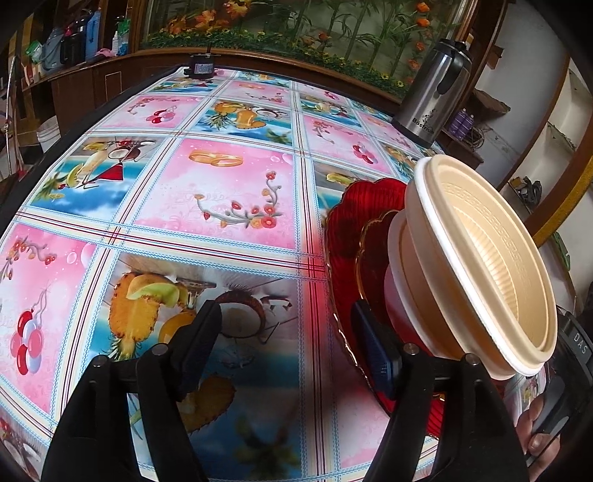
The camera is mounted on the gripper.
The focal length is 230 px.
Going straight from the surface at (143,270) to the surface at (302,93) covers 19 inches.
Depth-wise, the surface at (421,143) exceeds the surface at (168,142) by 10 inches.
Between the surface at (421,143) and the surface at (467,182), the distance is 18 inches.
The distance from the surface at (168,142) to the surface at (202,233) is 5 inches.
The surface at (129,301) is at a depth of 4 inches.
